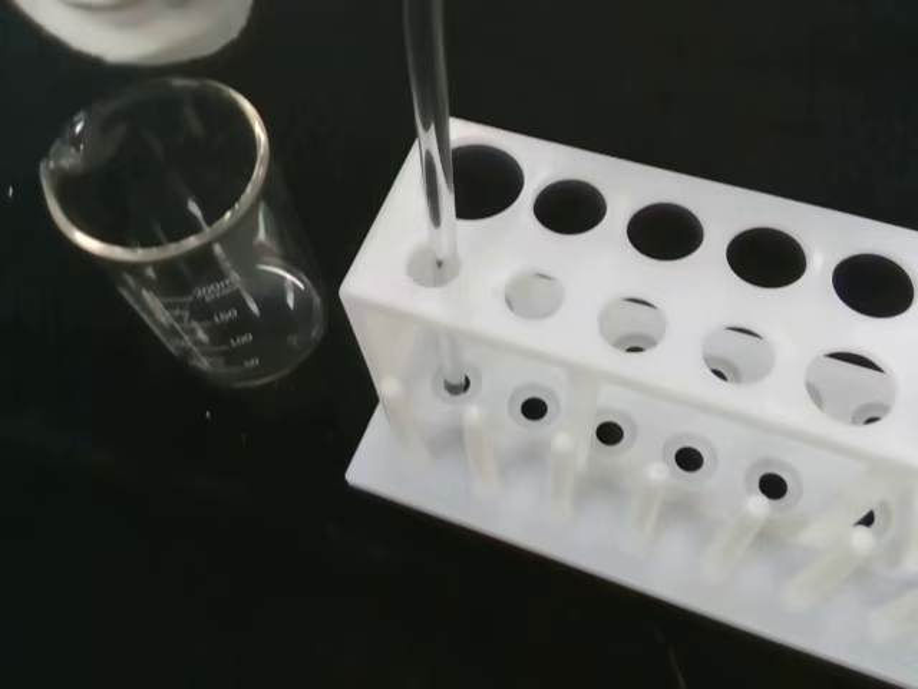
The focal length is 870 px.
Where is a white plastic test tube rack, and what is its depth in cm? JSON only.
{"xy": [657, 429], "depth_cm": 30.9}
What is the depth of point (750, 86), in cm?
38.5
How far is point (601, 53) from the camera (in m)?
0.40
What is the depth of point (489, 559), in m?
0.30
